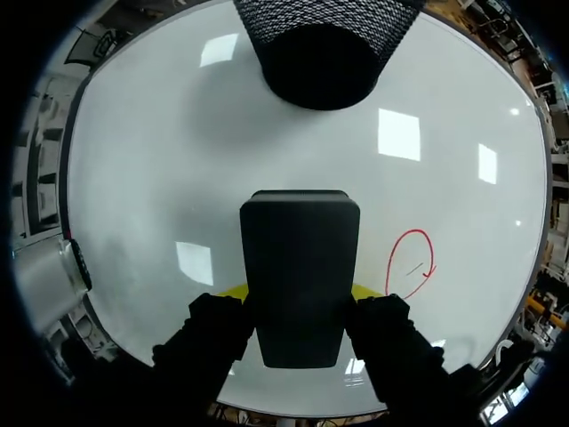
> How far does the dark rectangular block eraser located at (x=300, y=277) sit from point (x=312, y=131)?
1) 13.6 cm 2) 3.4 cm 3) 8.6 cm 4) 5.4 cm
3) 8.6 cm
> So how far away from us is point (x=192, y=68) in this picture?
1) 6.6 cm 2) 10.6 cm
2) 10.6 cm
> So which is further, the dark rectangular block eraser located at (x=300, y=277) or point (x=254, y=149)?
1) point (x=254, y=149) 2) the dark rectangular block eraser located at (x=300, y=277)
1) point (x=254, y=149)
